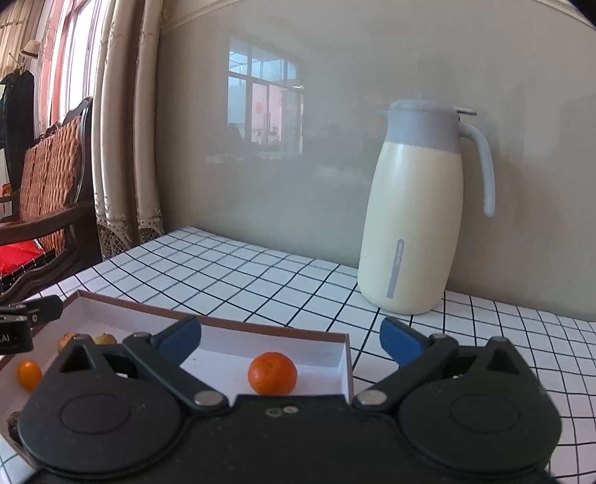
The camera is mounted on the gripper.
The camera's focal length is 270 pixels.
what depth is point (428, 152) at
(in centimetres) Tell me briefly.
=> 27.5cm or so.
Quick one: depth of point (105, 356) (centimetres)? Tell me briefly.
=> Its depth is about 7.2cm.
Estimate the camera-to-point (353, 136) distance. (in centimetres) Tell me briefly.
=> 41.5cm from the camera.
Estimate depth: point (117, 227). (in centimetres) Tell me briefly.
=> The depth is 59.0cm.
